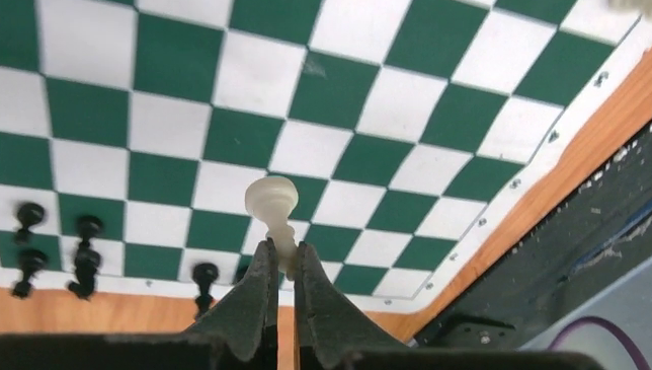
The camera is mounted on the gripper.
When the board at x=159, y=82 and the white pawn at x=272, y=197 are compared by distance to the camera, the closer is the white pawn.
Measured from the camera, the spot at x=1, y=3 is 6.4 in away.
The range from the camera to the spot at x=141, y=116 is 8.2 in.
